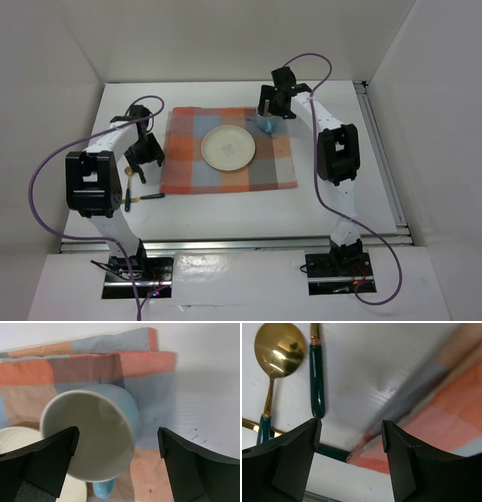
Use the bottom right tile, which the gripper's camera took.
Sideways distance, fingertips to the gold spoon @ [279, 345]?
Left by 0.06 meters.

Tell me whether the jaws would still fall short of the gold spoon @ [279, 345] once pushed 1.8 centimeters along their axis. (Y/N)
Y.

